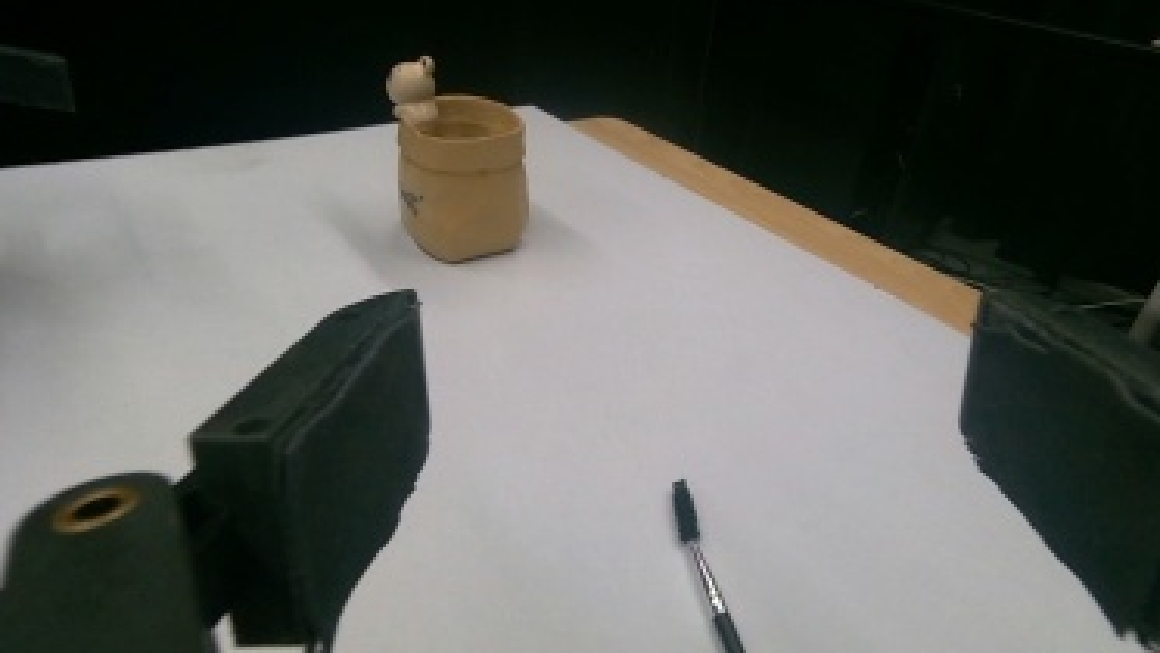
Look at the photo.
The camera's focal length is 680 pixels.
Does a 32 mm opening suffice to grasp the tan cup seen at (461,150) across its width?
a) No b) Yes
a)
